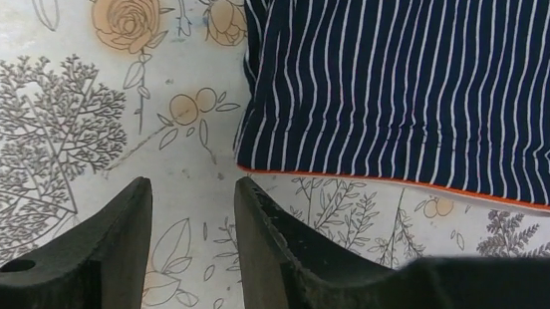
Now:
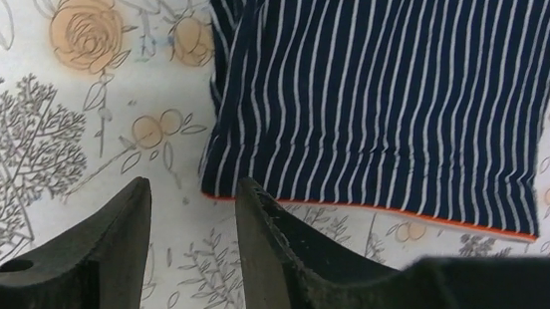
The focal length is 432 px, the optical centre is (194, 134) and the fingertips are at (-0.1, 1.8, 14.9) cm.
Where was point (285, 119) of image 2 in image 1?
[317, 94]
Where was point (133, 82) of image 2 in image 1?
[169, 61]
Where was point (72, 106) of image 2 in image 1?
[113, 84]
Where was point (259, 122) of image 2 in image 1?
[293, 96]
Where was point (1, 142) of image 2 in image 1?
[47, 119]
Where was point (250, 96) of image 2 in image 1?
[283, 72]
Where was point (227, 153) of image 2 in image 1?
[263, 126]
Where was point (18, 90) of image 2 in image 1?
[62, 69]
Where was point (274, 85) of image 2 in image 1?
[305, 62]
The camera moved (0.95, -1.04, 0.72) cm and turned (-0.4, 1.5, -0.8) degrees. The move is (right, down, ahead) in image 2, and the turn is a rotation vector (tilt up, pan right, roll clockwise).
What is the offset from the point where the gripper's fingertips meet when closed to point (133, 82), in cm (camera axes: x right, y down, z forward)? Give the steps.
Match in image 1: (169, 61)
Lens distortion: small
With the camera's turn undone = (169, 61) rotated by (0.4, -1.5, 0.8) degrees = (159, 57)
Shift in x = 159 - 133 = 26 px
Pixels from centre = 159 - 194 = -35 px
Depth = (focal length * move right - pixels from centre * move ahead) / shift = (432 * 0.95 - (-35) * 0.72) / 26 = (410.4 - (-25.2)) / 26 = 435.6 / 26 = 16.8 cm
Right of the camera = (x - centre x) * depth / focal length = (133 - 194) * 16.8 / 432 = -2.4 cm
Down from the camera = (y - centre y) * depth / focal length = (82 - 134) * 16.8 / 432 = -2.0 cm
From the fingertips = (right, down, depth) - fingertips = (-2.4, -2.0, 16.8) - (-0.1, 1.8, 14.9) = (-2.3, -3.8, 1.9) cm
Between the fingers? no
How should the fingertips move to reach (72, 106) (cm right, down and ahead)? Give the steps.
Match in image 1: (113, 84)
Lens distortion: small
With the camera's turn undone = (113, 84) rotated by (0.4, -1.5, 0.8) degrees = (102, 79)
Shift in x = 102 - 72 = 30 px
Pixels from centre = 102 - 194 = -92 px
Depth = (focal length * move right - pixels from centre * move ahead) / shift = (432 * 0.95 - (-92) * 0.72) / 30 = (410.4 - (-66.24)) / 30 = 476.64 / 30 = 15.9 cm
Right of the camera = (x - centre x) * depth / focal length = (72 - 194) * 15.9 / 432 = -4.5 cm
Down from the camera = (y - centre y) * depth / focal length = (106 - 134) * 15.9 / 432 = -1.0 cm
From the fingertips = (right, down, depth) - fingertips = (-4.5, -1.0, 15.9) - (-0.1, 1.8, 14.9) = (-4.4, -2.8, 1.0) cm
Between the fingers? no
